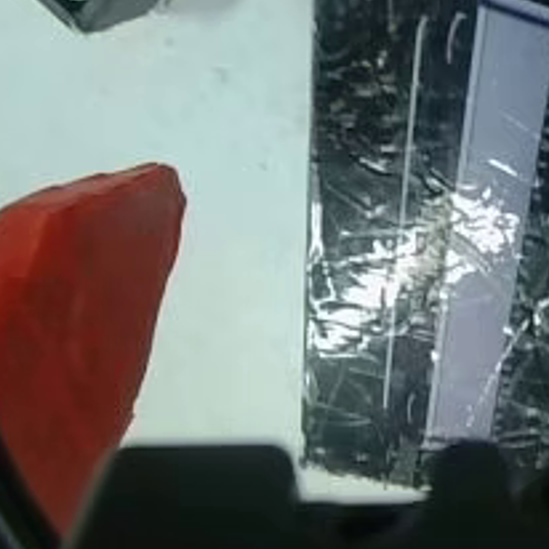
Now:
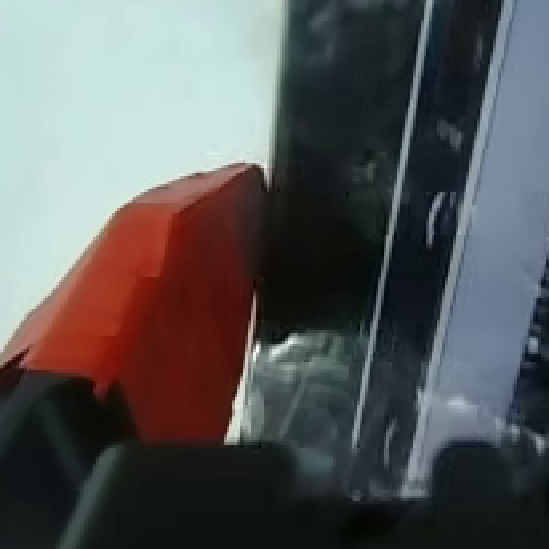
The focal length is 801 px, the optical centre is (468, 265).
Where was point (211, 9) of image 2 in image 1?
[260, 111]
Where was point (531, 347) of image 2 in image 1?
[524, 333]
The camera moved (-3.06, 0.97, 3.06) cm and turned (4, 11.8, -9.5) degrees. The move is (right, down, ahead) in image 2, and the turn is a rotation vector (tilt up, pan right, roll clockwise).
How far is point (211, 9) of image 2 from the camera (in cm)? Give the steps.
Same point in image 1: (260, 111)
Lens distortion: small
With the camera's turn undone = (260, 111) rotated by (-4, -11.8, 9.5) degrees = (103, 111)
Disparity in x = 103 - 211 = -108 px
Pixels from centre = 103 - 468 = -365 px
Depth = (focal length · move right - pixels from centre · move ahead) / disparity = (801 · (-3.06) - (-365) · 3.06) / (-108) = (-2451.06 - (-1116.9)) / (-108) = -1334.16 / (-108) = 12.4 cm
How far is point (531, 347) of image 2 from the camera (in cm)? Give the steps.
Same point in image 1: (524, 333)
Lens distortion: small
With the camera's turn undone = (524, 333) rotated by (-4, -11.8, 9.5) degrees = (342, 385)
Disparity in x = 342 - 531 = -189 px
Pixels from centre = 342 - 468 = -126 px
Depth = (focal length · move right - pixels from centre · move ahead) / disparity = (801 · (-3.06) - (-126) · 3.06) / (-189) = (-2451.06 - (-385.56)) / (-189) = -2065.5 / (-189) = 10.9 cm
